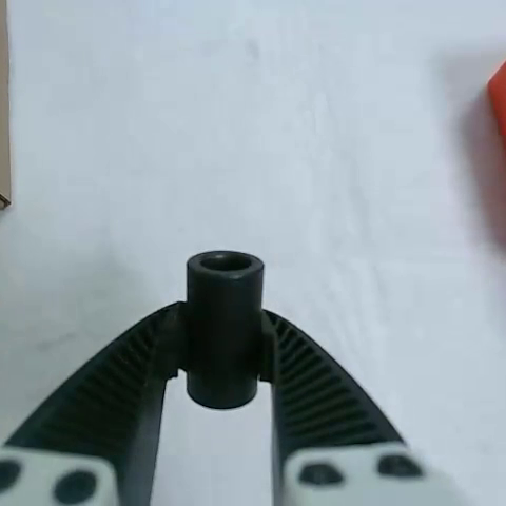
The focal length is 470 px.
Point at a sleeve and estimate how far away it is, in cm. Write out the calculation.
Position in the image: (222, 285)
Endpoints: (225, 251), (225, 408)
Span in the image = 408 - 251 = 157 px
True span ≈ 4.4 cm
Depth = focal length * true span / span in the image = 470 * 4.4 / 157 = 13.2 cm
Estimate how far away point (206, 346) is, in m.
0.126
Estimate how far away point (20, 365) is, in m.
0.203
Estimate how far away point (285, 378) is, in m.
0.104
